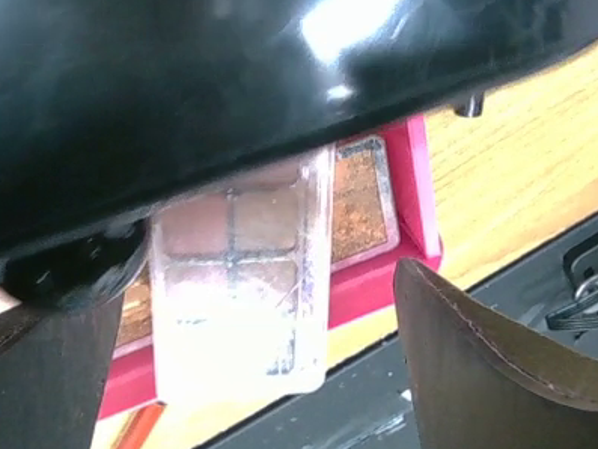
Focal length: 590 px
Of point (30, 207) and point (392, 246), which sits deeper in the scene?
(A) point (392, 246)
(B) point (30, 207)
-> (A) point (392, 246)
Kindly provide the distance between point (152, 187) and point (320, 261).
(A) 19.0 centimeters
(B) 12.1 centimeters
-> (B) 12.1 centimeters
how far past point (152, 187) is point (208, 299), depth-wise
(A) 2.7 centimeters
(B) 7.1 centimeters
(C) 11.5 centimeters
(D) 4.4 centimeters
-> (C) 11.5 centimeters
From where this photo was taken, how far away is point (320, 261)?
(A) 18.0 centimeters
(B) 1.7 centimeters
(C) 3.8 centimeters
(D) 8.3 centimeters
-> (A) 18.0 centimeters
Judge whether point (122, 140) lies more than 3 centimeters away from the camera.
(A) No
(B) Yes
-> (B) Yes
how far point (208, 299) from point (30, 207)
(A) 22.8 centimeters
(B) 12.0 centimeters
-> (B) 12.0 centimeters
